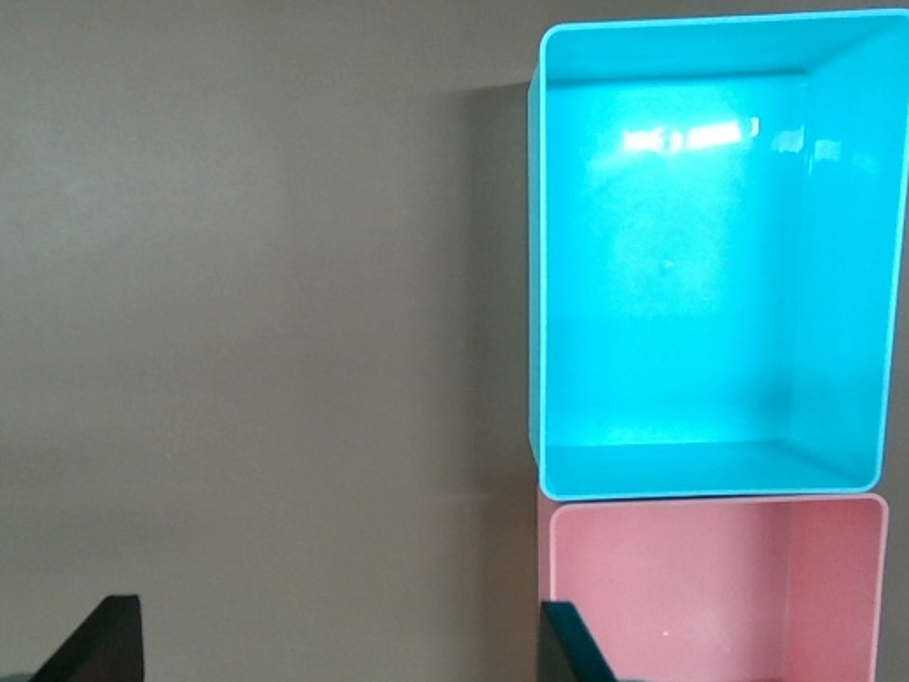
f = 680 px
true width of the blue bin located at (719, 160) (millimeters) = 246
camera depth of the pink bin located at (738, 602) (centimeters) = 59.6
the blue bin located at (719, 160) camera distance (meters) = 0.537
